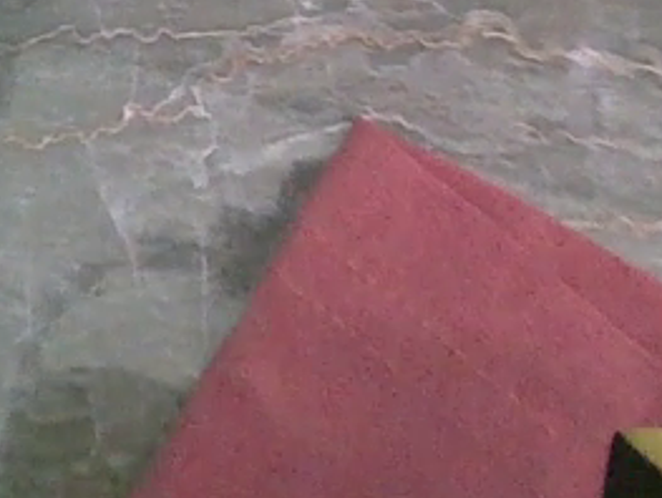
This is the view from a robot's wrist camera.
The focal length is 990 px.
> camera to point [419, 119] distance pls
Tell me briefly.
The range from the camera to point [419, 119] is 12.6 cm.
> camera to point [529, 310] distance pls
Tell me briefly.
The range from the camera to point [529, 310] is 12.6 cm.
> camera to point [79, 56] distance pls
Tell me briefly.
The range from the camera to point [79, 56] is 12.6 cm.
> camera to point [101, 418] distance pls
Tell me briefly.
The range from the camera to point [101, 418] is 12.7 cm.
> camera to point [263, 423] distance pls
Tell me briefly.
The range from the camera to point [263, 423] is 12.7 cm.
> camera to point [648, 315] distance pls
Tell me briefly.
The range from the camera to point [648, 315] is 12.6 cm.
